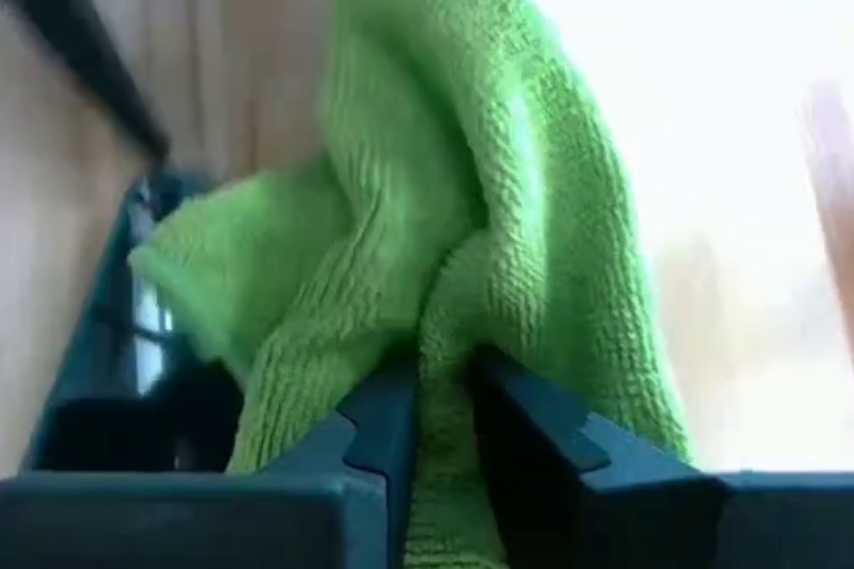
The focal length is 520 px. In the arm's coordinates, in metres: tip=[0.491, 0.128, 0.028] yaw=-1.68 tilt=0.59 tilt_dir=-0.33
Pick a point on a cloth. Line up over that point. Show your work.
Cloth: pixel (444, 365)
Going straight down, the gripper lands at: (457, 370)
Error right in the picture ≈ -0.005 m
Error up in the picture ≈ 0.000 m
Picture right, in the arm's axes = (cos(yaw), sin(yaw)) = (cos(-1.68), sin(-1.68)) = (-0.109, -0.994)
Picture up, in the arm's axes = (-sin(yaw), cos(yaw)) = (0.994, -0.109)
Move = error right × picture right + error up × picture up = -0.005 × (-0.109, -0.994) + 0.000 × (0.994, -0.109) = (0.001, 0.005) m
New position = tip + move = (0.491, 0.128) + (0.001, 0.005) = (0.492, 0.133) m
Length of the move = √(0.001² + 0.005²) = 0.005 m
Lined up before moving (within 0.02 m)? 0.005 < 0.02, so yes
